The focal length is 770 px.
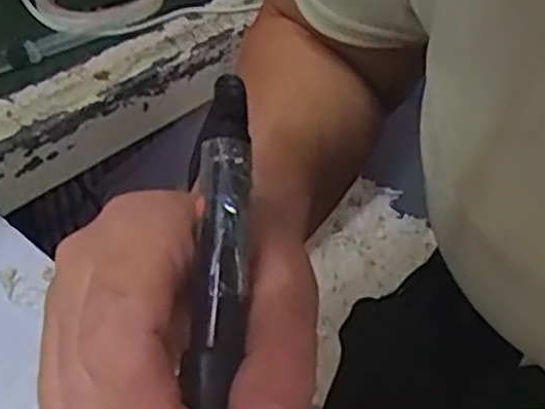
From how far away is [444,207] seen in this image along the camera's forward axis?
0.305 meters

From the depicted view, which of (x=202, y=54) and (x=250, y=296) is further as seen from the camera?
(x=202, y=54)

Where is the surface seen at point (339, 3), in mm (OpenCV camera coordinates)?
(31, -92, 357)

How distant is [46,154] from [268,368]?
1.007 ft

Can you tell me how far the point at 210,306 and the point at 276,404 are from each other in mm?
33

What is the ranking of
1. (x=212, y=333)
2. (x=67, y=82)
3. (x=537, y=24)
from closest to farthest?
(x=212, y=333) → (x=537, y=24) → (x=67, y=82)

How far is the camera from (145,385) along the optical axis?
0.585 feet

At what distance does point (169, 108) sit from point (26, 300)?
0.202m

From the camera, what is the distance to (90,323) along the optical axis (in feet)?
0.611

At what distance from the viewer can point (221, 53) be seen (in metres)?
0.547

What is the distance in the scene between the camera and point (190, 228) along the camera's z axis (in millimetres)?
214

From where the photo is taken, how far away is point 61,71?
1.634ft

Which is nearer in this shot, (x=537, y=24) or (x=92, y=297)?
(x=92, y=297)

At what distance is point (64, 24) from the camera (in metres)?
0.556

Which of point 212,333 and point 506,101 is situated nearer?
point 212,333

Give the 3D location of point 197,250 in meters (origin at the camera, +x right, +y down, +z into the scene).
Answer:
(-0.021, 0.013, 0.212)

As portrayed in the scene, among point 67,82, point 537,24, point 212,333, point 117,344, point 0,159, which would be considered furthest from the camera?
point 67,82

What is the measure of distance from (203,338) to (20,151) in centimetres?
28.1

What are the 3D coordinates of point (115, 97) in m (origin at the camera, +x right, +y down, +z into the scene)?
(-0.099, -0.068, 0.485)

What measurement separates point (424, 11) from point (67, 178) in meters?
0.261

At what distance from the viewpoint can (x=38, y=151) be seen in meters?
0.456

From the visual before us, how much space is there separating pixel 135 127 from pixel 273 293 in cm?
31.9

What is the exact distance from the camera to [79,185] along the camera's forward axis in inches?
19.40
